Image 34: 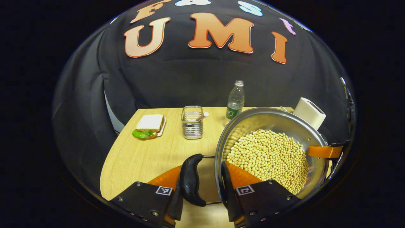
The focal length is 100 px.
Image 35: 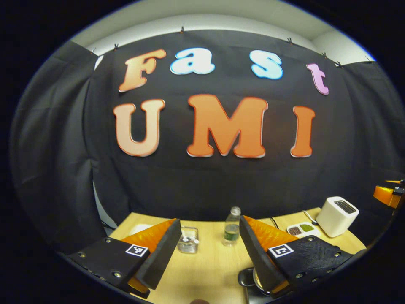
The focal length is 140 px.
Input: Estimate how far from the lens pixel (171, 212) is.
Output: 60.6 cm
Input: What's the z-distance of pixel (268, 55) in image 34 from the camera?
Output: 32.7 cm
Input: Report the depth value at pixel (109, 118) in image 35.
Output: 51.4 cm
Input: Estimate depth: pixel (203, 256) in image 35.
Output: 31.5 cm
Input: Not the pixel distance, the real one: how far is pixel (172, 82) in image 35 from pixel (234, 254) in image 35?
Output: 74.7 cm
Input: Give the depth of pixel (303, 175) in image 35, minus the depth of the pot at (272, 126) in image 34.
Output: 29.1 cm
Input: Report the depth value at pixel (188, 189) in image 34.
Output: 7.5 cm
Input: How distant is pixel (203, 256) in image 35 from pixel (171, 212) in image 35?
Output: 33.5 cm
